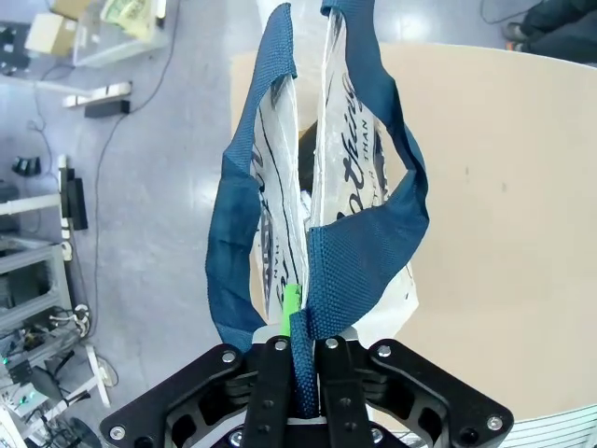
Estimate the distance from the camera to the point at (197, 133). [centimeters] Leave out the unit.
138

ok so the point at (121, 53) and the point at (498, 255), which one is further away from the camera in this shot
point at (121, 53)

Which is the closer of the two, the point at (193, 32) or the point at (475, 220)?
point at (475, 220)

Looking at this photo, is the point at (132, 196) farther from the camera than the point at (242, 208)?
yes

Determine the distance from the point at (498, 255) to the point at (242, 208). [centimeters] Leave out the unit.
40

